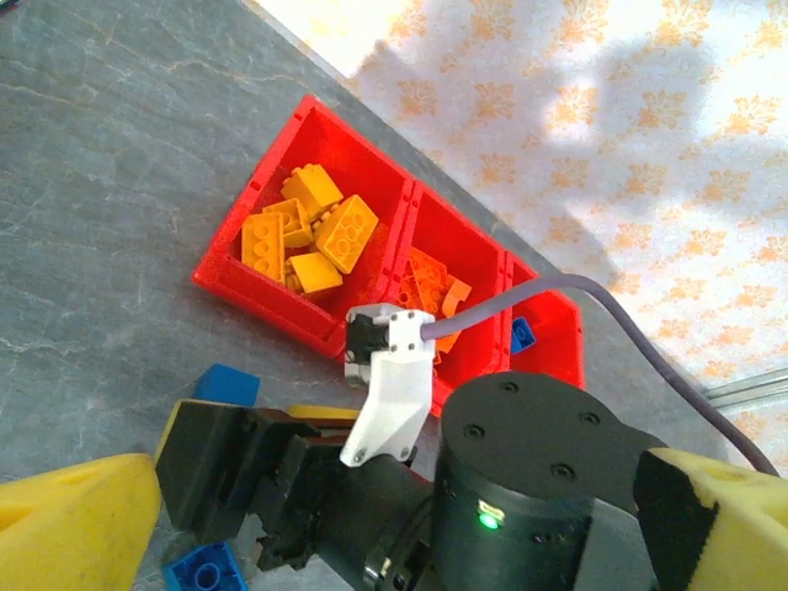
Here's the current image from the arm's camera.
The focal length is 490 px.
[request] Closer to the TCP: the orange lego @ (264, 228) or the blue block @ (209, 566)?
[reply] blue block
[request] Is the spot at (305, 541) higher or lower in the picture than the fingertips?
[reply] lower
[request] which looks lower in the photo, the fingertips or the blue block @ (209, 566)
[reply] the blue block @ (209, 566)
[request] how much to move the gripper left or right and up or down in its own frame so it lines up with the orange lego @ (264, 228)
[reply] left 10.5 cm; down 4.8 cm
